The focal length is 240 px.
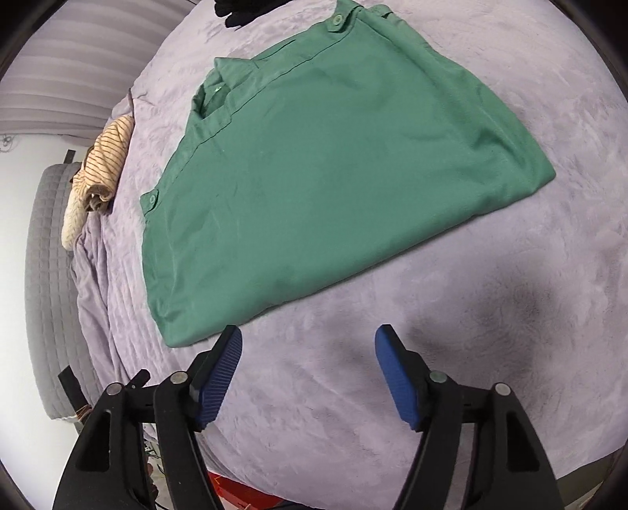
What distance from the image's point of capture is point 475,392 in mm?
63

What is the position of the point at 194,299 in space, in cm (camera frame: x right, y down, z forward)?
(-14.5, 4.2, 29.3)

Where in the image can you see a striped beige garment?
[100, 168]

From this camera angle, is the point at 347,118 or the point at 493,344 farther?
the point at 347,118

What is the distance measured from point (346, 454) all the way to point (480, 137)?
0.949ft

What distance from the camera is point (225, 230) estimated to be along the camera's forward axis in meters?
0.258

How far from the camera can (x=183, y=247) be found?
31.0 centimetres

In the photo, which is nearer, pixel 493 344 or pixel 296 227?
pixel 493 344

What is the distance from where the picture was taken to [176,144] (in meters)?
0.346

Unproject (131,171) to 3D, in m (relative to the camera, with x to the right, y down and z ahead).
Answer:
(-0.483, -0.268, 0.511)

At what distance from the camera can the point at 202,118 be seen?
29.0 centimetres

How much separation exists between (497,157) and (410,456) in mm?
236

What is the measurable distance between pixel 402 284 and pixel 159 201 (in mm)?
389

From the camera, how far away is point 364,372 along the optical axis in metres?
0.170

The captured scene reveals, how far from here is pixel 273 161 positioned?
0.716 feet

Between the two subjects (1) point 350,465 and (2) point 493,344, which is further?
(1) point 350,465

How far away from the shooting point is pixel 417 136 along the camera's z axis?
0.486ft

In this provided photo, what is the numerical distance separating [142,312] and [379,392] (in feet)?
1.594
